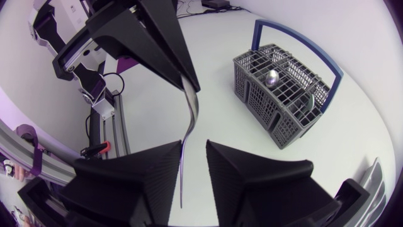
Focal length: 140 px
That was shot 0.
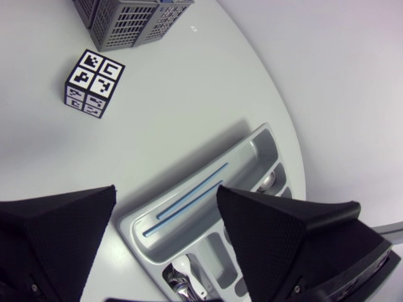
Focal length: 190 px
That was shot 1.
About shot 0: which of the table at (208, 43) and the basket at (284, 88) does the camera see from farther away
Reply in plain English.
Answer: Of the table at (208, 43) and the basket at (284, 88), the camera is farther from the table.
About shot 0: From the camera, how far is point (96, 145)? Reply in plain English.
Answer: Relative to the camera, point (96, 145) sits at a depth of 31.2 cm.
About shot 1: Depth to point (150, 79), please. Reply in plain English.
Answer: The estimated depth of point (150, 79) from the camera is 30.7 cm.
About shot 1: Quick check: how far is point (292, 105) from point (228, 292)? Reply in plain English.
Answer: In the real scene, point (292, 105) and point (228, 292) are separated by 62.8 cm, point to point.
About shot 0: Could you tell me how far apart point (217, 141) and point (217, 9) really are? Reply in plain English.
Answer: In the real scene, point (217, 141) and point (217, 9) are separated by 95.8 cm, point to point.
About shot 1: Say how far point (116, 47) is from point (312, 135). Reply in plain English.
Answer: The distance from point (116, 47) to point (312, 135) is 69.6 cm.
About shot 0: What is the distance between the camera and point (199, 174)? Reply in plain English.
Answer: The distance between the lens and point (199, 174) is 29.3 cm.
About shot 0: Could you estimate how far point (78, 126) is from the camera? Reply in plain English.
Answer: Relative to the camera, point (78, 126) sits at a depth of 119.5 cm.
